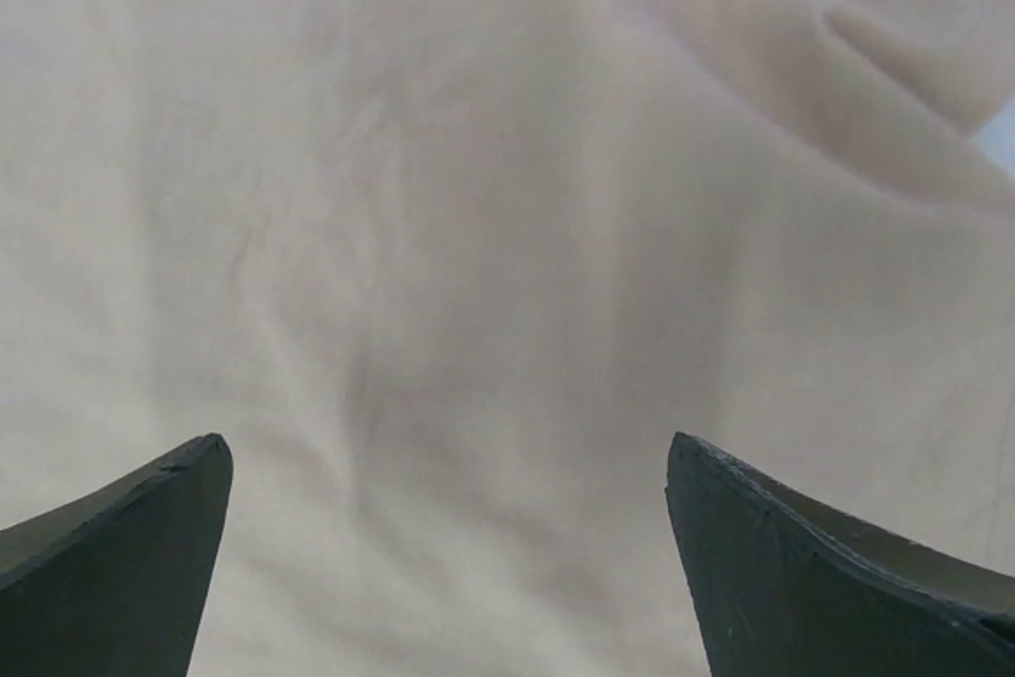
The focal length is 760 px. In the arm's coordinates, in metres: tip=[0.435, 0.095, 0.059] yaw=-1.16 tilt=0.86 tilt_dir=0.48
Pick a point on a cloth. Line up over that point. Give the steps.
Cloth: pixel (438, 215)
Where the gripper would land: (465, 426)
Offset right in the picture ≈ -0.007 m
Offset up in the picture ≈ 0.054 m
Picture right, in the arm's axes = (cos(yaw), sin(yaw)) = (cos(-1.16), sin(-1.16)) = (0.399, -0.917)
Picture up, in the arm's axes = (-sin(yaw), cos(yaw)) = (0.917, 0.399)
Move = offset right × picture right + offset up × picture up = -0.007 × (0.399, -0.917) + 0.054 × (0.917, 0.399) = (0.047, 0.028) m
Goal = tip + move = (0.435, 0.095) + (0.047, 0.028) = (0.482, 0.123) m
Distance to move = √(0.047² + 0.028²) = 0.055 m
Lined up before moving (within 0.02 m)? 0.055 ≥ 0.02, so no
